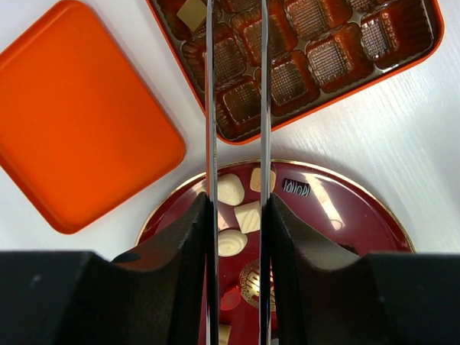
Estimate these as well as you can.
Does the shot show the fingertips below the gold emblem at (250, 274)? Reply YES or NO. NO
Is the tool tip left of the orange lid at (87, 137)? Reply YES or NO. NO
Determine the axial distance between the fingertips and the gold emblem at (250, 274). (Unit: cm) about 3.6cm
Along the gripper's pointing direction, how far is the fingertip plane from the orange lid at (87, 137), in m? about 0.141m
